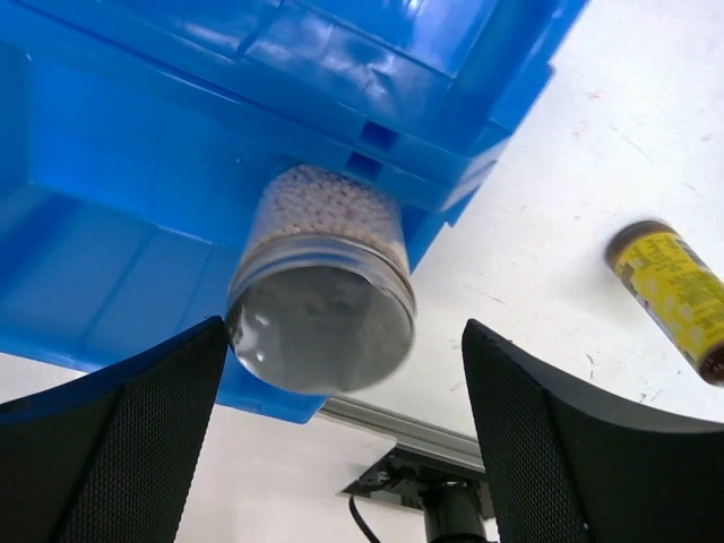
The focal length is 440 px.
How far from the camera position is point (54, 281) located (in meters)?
0.226

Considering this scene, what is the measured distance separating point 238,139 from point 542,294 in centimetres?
23.7

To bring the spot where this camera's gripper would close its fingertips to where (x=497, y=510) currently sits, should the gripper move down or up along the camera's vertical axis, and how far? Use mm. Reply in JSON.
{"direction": "down", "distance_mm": 41}

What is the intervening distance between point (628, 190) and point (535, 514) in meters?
0.254

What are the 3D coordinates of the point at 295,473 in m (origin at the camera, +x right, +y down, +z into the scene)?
(-0.072, 0.212, 0.480)

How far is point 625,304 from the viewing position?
1.105 feet

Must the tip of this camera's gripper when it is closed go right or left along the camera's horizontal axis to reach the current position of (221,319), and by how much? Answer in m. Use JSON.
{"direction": "left", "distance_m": 0.039}

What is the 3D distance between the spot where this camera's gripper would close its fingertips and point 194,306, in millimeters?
135

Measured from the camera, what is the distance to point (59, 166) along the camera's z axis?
0.260m

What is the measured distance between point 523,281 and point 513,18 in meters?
0.179

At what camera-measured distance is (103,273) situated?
241 mm

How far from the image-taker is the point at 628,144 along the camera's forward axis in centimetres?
25.7

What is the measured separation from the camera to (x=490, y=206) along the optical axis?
0.924 feet

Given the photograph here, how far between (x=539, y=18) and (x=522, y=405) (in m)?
0.159

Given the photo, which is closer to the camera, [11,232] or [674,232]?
[11,232]

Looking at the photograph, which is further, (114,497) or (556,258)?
(556,258)

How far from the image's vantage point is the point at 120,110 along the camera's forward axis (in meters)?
0.240

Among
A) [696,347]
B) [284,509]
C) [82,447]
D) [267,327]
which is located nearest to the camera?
[82,447]

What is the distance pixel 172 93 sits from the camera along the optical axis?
130 millimetres

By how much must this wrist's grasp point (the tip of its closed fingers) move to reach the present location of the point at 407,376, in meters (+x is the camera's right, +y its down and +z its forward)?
(0.046, 0.068, 0.236)

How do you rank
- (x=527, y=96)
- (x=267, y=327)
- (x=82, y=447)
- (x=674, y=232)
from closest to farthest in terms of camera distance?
(x=82, y=447), (x=267, y=327), (x=527, y=96), (x=674, y=232)

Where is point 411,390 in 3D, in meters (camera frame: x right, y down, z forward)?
(0.044, 0.101, 0.400)

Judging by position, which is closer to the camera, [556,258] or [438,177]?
[438,177]

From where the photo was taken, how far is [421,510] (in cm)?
54.0

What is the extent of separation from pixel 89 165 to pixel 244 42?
0.122 metres

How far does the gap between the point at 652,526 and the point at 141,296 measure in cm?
24.4

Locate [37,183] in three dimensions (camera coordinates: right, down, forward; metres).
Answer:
(-0.197, -0.057, 0.266)
